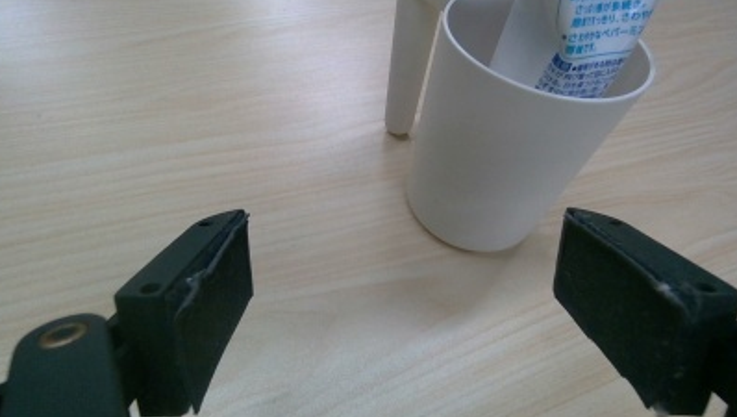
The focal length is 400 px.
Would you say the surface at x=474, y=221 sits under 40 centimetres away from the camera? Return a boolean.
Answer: true
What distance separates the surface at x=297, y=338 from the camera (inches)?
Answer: 6.5 inches
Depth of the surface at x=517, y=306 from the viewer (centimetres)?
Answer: 18.5 centimetres
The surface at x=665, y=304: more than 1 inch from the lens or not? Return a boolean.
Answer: true
